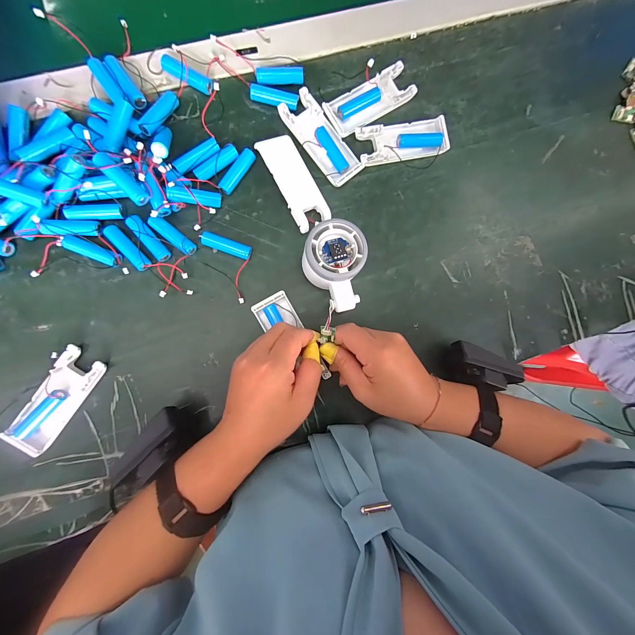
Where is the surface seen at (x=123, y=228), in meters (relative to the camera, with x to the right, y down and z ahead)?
(-0.195, -0.089, 0.276)

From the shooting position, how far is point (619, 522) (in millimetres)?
183

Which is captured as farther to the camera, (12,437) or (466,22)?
(466,22)

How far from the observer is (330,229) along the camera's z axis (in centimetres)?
26.2

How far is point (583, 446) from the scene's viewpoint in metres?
0.251

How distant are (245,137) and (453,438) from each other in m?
0.374

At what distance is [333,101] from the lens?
0.996 ft

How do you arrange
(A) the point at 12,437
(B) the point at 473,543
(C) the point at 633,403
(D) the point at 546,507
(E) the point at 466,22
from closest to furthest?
(B) the point at 473,543 < (D) the point at 546,507 < (A) the point at 12,437 < (E) the point at 466,22 < (C) the point at 633,403

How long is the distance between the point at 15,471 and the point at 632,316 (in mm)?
717

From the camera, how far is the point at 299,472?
0.813ft

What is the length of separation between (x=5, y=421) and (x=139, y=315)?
15.1 cm

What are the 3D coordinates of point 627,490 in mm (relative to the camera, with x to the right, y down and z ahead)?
(237, 133, 210)

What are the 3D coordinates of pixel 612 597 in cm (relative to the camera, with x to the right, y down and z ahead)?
(16.0, 15.2, 14.9)

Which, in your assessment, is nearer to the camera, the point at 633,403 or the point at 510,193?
the point at 510,193

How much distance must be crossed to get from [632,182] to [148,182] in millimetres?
564

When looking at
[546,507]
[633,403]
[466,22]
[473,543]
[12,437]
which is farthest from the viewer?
[633,403]

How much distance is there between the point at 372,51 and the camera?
1.035 feet

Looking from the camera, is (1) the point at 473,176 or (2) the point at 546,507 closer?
(2) the point at 546,507

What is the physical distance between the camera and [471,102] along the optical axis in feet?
1.078

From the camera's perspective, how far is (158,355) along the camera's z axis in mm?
287

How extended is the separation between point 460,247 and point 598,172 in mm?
209

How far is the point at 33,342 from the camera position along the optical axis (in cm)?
27.0

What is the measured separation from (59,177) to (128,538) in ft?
1.095
